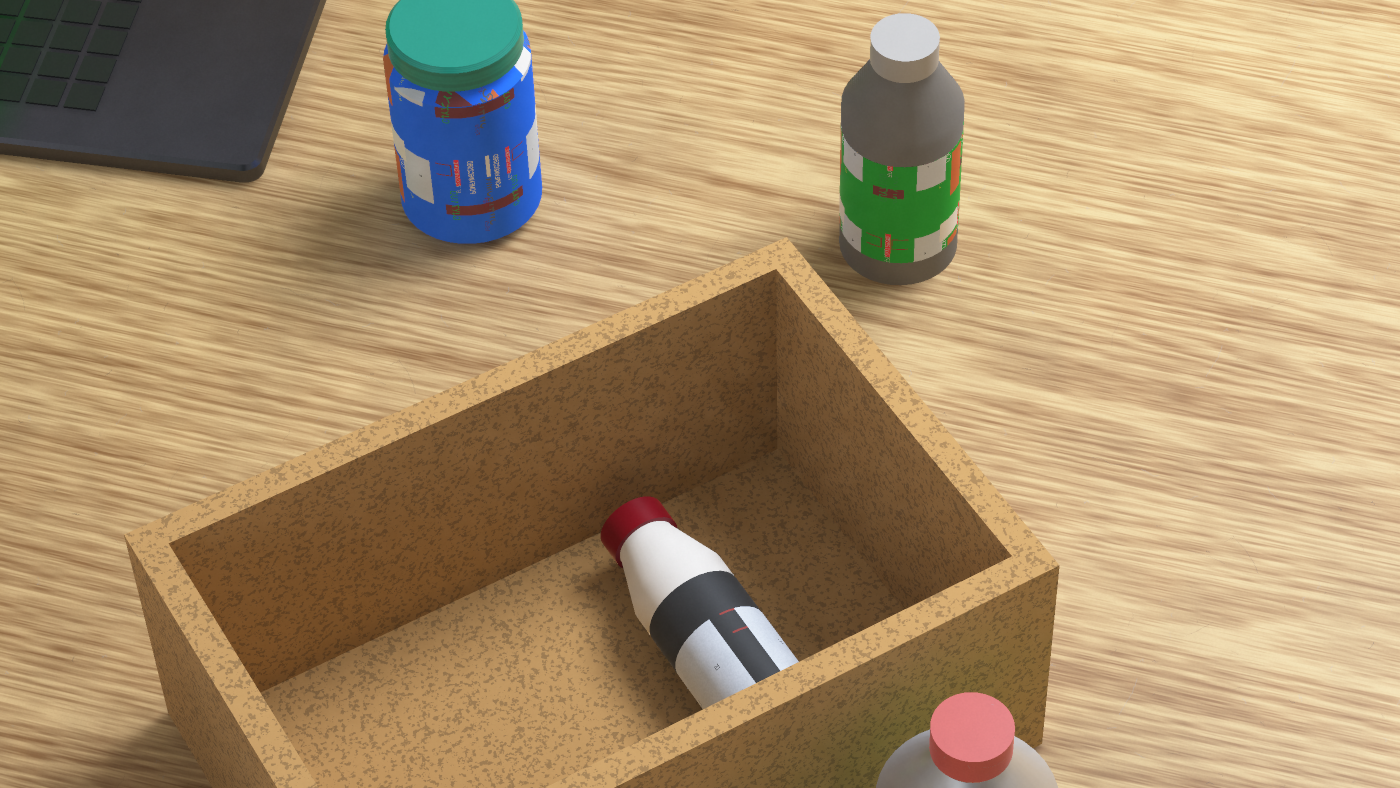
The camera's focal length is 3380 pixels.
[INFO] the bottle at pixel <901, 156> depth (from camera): 1.48 meters
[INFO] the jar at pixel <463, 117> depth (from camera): 1.49 meters
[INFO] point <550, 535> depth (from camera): 1.43 meters
